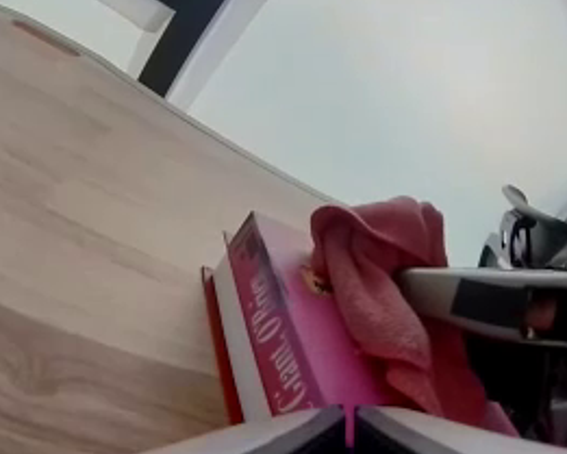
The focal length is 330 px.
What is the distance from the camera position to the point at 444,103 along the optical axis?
0.92 metres

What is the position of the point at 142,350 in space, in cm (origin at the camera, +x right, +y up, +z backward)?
(-7.3, -6.1, -15.9)

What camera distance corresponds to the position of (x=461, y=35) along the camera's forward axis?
2.671ft

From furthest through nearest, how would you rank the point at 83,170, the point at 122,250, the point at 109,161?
the point at 109,161 → the point at 83,170 → the point at 122,250

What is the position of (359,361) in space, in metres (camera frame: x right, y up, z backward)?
(0.033, -0.061, -0.137)

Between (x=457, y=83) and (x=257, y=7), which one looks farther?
(x=457, y=83)

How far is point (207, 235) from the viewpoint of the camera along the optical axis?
0.908 ft

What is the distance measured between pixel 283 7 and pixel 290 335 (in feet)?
2.88

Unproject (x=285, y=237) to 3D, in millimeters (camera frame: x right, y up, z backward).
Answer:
(1, -6, -194)

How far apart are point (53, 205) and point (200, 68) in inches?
29.45

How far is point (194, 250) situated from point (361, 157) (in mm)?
846

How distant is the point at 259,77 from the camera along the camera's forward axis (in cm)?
86.0

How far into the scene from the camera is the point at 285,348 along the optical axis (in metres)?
0.13

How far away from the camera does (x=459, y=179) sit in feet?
3.50

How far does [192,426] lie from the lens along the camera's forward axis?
0.14 metres

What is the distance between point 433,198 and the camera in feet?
3.62

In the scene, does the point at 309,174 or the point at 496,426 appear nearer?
the point at 496,426

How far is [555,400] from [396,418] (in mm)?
98

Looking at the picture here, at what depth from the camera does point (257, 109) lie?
0.90 m

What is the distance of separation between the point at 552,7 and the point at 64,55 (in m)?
1.30

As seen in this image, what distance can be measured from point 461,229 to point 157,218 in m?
1.24

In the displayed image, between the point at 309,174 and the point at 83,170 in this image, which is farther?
the point at 309,174

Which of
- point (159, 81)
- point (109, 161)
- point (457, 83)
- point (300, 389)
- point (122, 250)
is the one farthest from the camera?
point (457, 83)
